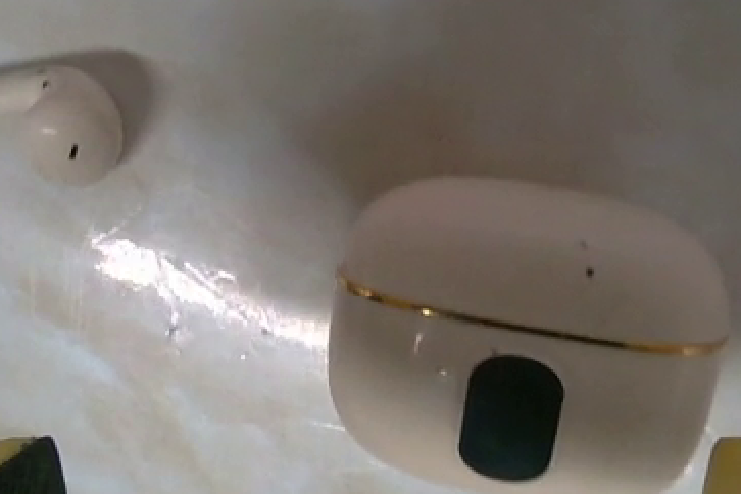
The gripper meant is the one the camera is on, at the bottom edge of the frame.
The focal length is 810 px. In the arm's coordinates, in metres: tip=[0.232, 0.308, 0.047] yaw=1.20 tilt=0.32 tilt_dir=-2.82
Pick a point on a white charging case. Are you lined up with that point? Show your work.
White charging case: at (529, 333)
Going straight down, the gripper lands at: (405, 414)
Offset right in the picture ≈ 0.016 m
Offset up in the picture ≈ 0.012 m
Picture right, in the arm's axes = (cos(yaw), sin(yaw)) = (cos(1.20), sin(1.20)) = (0.362, 0.932)
Picture up, in the arm's axes = (-sin(yaw), cos(yaw)) = (-0.932, 0.362)
Move = offset right × picture right + offset up × picture up = 0.016 × (0.362, 0.932) + 0.012 × (-0.932, 0.362) = (-0.005, 0.019) m
Target = tip + move = (0.232, 0.308) + (-0.005, 0.019) = (0.227, 0.327) m
Distance to move = √((-0.005)² + 0.019²) = 0.01965 m
Lined up (within 0.02 m)? 0.01965 < 0.02, so yes
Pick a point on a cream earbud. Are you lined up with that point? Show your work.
Cream earbud: at (72, 113)
Going straight down, the gripper lands at: (405, 414)
Offset right in the picture ≈ -0.054 m
Offset up in the picture ≈ 0.038 m
Picture right, in the arm's axes = (cos(yaw), sin(yaw)) = (cos(1.20), sin(1.20)) = (0.362, 0.932)
Picture up, in the arm's axes = (-sin(yaw), cos(yaw)) = (-0.932, 0.362)
Move = offset right × picture right + offset up × picture up = -0.054 × (0.362, 0.932) + 0.038 × (-0.932, 0.362) = (-0.055, -0.037) m
Target = tip + move = (0.232, 0.308) + (-0.055, -0.037) = (0.177, 0.271) m
Distance to move = √((-0.055)² + (-0.037)²) = 0.066 m
Lined up (within 0.02 m)? 0.066 ≥ 0.02, so no
